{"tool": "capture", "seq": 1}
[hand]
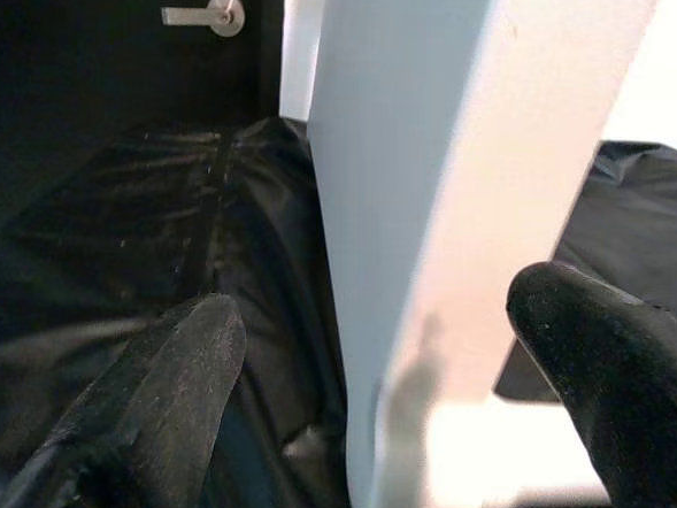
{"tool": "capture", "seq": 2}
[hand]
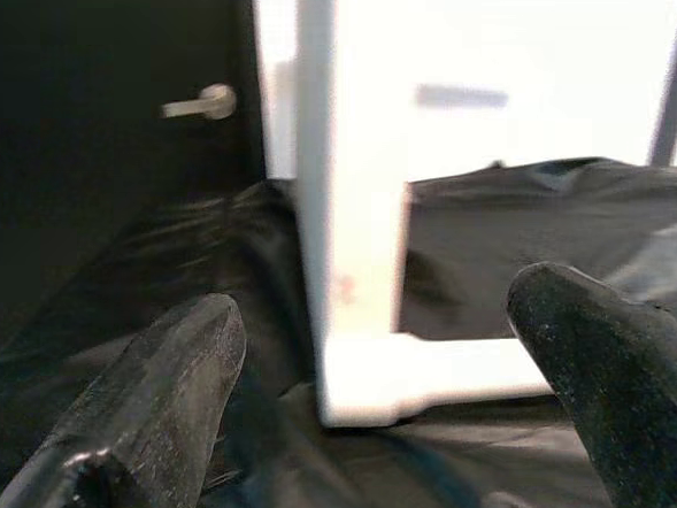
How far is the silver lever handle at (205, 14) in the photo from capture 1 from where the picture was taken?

74.1 cm

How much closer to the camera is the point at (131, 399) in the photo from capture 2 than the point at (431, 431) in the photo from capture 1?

11.0 cm

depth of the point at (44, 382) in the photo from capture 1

21.2 cm

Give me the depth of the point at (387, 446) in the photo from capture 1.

17.1 cm

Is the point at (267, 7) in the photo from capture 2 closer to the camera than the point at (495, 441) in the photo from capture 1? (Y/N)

N

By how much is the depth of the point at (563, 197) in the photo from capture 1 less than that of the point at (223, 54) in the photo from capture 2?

72.9 cm

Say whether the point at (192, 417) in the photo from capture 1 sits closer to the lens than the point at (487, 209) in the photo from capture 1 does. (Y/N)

Y

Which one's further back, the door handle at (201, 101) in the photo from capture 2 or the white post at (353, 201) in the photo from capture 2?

the door handle

